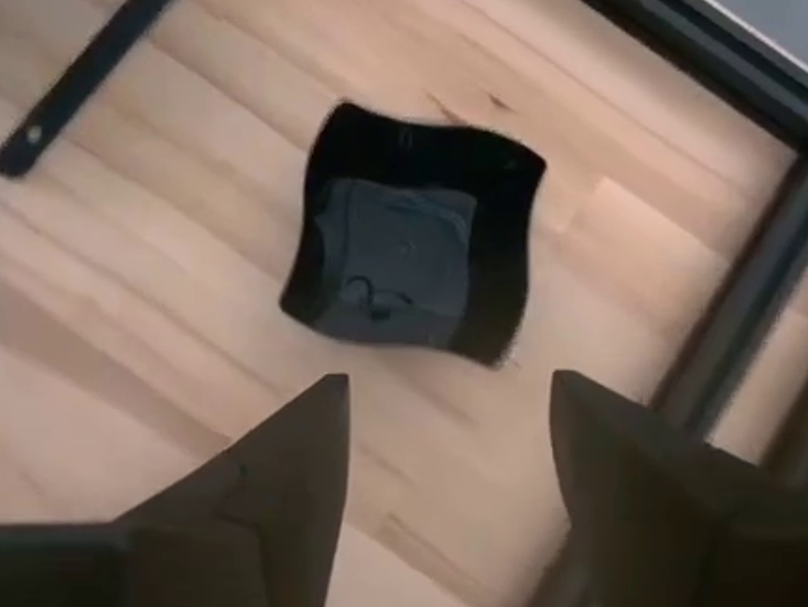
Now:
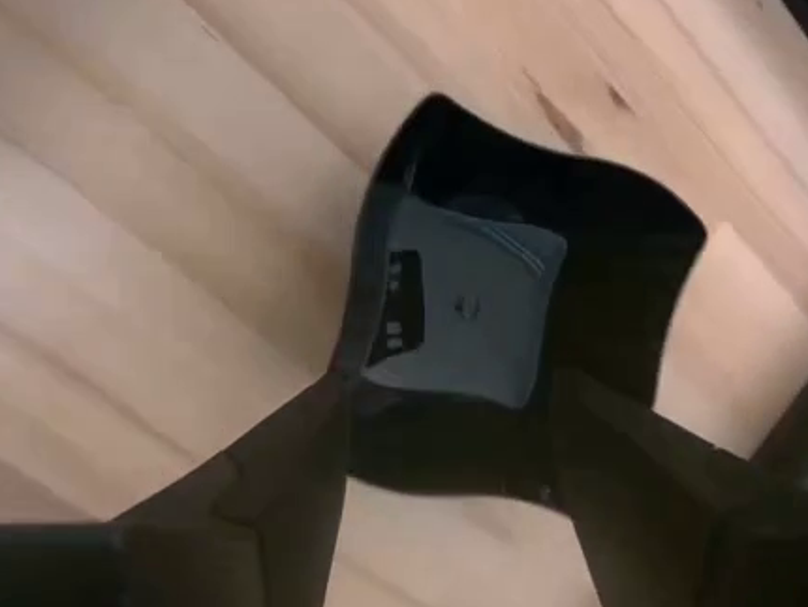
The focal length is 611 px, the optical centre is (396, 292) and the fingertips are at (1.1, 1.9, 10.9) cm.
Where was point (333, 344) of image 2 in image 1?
[293, 262]
